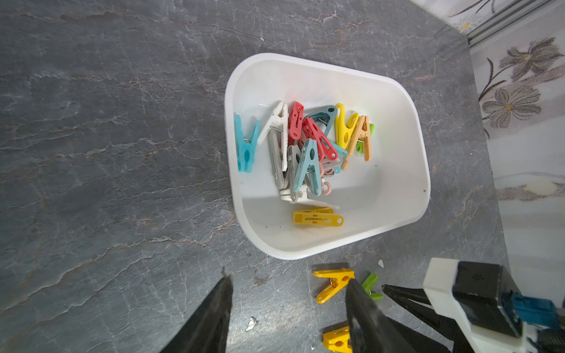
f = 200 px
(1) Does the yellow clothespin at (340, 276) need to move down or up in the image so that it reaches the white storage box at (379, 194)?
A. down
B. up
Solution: B. up
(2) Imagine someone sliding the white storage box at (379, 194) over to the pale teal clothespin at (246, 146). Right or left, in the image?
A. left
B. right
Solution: A. left
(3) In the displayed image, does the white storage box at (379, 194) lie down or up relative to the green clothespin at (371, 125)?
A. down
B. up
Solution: A. down
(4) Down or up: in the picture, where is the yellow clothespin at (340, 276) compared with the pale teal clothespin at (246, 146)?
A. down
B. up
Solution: A. down
